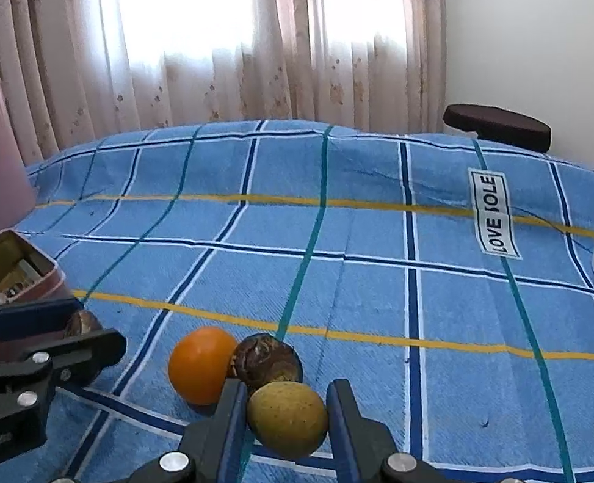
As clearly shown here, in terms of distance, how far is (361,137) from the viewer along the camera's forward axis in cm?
35.2

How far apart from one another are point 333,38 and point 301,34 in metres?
0.203

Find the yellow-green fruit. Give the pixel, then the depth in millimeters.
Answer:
(289, 419), 102 millimeters

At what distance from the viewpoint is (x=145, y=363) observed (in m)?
0.189

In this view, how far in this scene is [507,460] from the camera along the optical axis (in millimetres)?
122

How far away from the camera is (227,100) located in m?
1.281

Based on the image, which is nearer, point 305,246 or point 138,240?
point 305,246

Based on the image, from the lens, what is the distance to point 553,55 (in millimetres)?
1623

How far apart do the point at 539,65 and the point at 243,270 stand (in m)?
2.353

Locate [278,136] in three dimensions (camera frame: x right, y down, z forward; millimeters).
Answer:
(-19, -109, 378)

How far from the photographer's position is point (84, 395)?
168 millimetres

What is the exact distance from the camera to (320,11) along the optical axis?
1.385m

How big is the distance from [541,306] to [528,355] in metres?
0.055

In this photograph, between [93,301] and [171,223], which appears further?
[171,223]

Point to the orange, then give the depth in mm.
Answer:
[203,364], 159 mm

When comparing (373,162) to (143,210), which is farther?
(143,210)

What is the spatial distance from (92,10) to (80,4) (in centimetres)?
4.4

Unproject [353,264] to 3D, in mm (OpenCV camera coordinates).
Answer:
(40, 16, 263)

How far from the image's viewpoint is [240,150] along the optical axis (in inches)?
15.09
